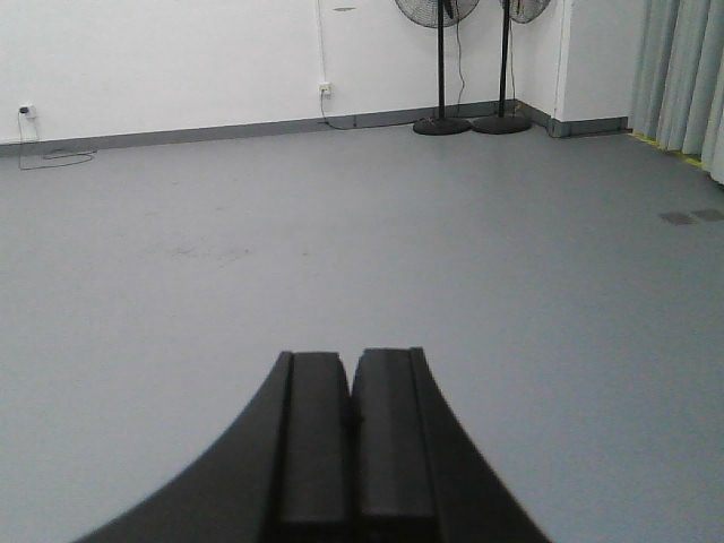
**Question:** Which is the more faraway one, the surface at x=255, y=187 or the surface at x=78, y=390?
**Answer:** surface at x=255, y=187

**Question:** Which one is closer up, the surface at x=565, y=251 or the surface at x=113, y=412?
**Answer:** surface at x=113, y=412

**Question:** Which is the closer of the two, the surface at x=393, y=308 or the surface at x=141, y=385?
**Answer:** surface at x=141, y=385

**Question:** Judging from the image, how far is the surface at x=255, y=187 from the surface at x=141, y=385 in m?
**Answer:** 1.60

